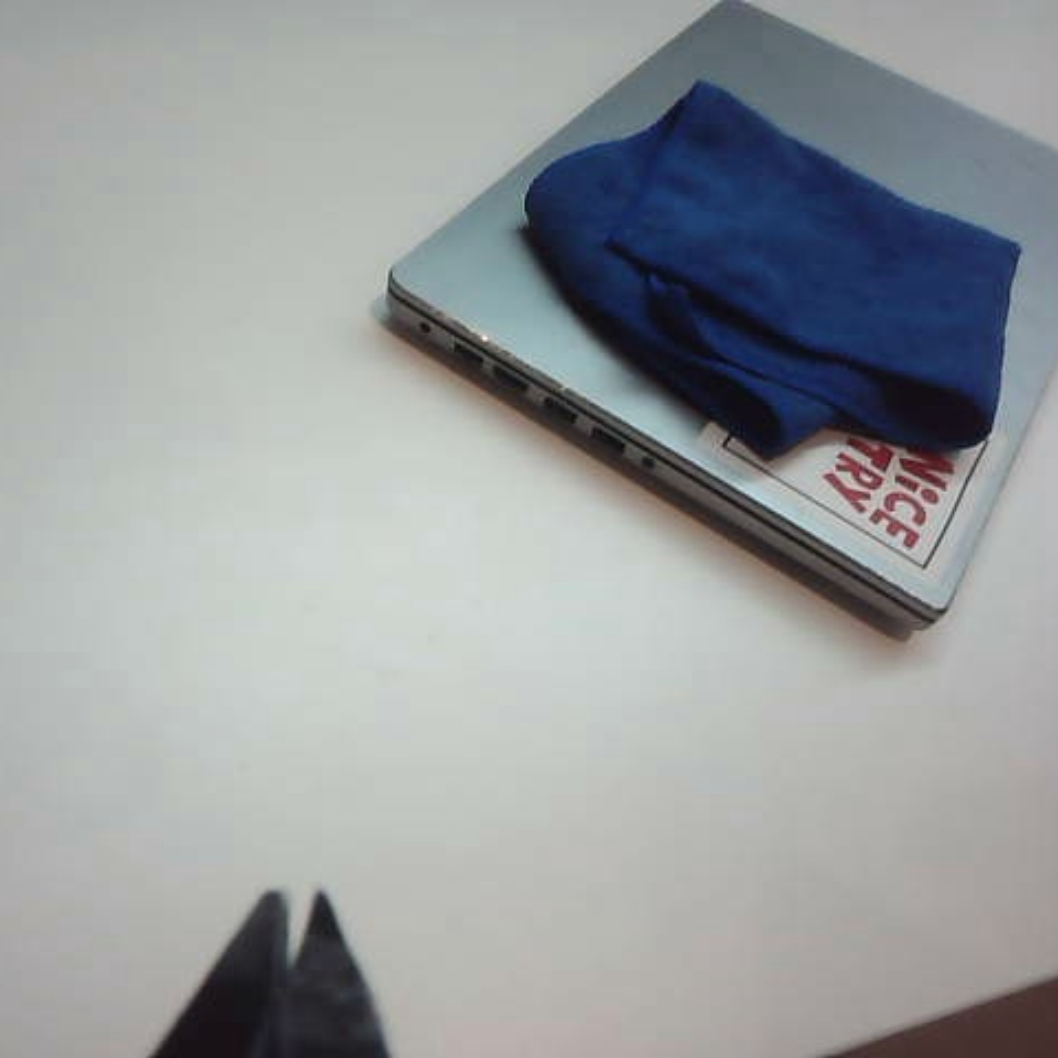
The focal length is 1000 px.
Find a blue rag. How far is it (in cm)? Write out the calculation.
Pixel: (787, 292)
Endpoints: (547, 169), (996, 405)
Apparent size = √((996 − 547)² + (405 − 169)²) = 507 px
True size ≈ 18.8 cm
Distance = focal length × true size / apparent size = 1000 × 18.8 / 507 = 37.1 cm
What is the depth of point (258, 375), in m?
0.373
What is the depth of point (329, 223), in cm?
43.2
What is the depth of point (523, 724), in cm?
30.3
